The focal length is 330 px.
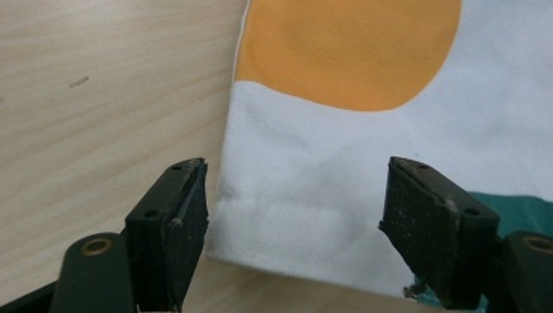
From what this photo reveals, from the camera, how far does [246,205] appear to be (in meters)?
0.14

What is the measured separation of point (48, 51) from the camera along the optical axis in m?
0.16

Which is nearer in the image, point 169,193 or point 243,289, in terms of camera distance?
point 169,193

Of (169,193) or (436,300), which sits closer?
(169,193)

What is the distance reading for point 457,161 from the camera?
17.1 centimetres

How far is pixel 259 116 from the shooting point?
15.7cm

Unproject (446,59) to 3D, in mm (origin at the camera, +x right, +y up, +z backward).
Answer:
(101, 58, -195)

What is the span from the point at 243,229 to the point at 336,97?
0.09 m

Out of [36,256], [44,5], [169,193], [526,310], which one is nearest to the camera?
[526,310]

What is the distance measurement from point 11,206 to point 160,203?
0.10 meters

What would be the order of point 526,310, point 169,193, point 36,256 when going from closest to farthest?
point 526,310 → point 169,193 → point 36,256

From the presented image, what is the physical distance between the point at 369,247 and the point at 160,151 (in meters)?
0.10

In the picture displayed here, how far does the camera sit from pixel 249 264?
0.13m

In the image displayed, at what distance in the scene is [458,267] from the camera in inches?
2.82

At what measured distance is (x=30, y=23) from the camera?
16.2 cm

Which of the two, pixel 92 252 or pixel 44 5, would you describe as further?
pixel 44 5

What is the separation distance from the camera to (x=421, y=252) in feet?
0.27

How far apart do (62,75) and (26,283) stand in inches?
3.66

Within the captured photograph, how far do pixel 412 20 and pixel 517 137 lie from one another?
9.1cm

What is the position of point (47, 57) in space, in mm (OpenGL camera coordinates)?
(-111, 48, -156)

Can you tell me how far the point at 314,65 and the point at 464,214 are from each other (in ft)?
0.41

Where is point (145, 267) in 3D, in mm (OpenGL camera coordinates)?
(-28, -23, -68)

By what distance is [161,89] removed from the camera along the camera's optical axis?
0.522ft
